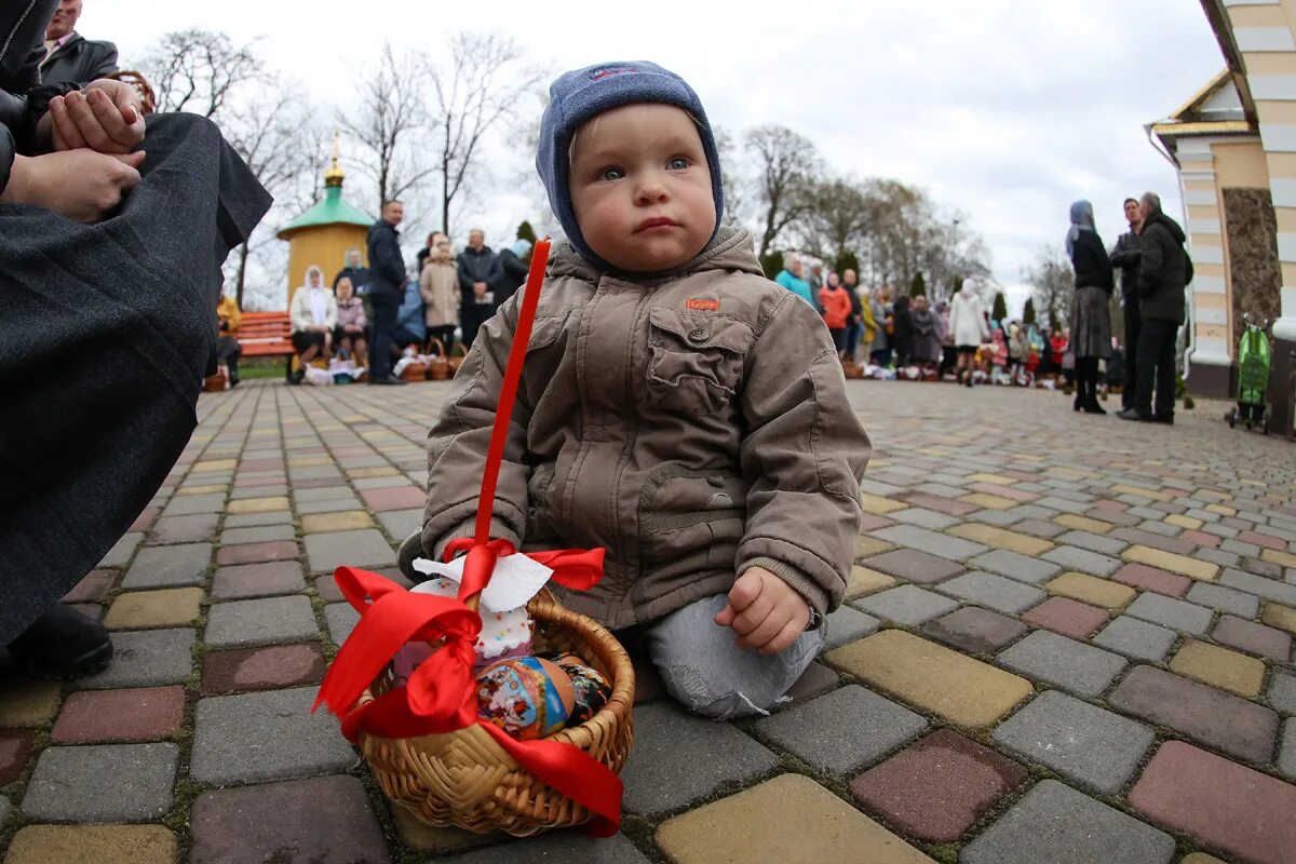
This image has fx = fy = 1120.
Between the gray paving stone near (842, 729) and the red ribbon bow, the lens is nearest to the red ribbon bow.
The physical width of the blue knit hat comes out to 15.8 cm.
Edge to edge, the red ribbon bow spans 14.7 cm.
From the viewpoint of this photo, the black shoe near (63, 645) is 99.6 cm away.
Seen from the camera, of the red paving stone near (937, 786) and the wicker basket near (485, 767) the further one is the red paving stone.
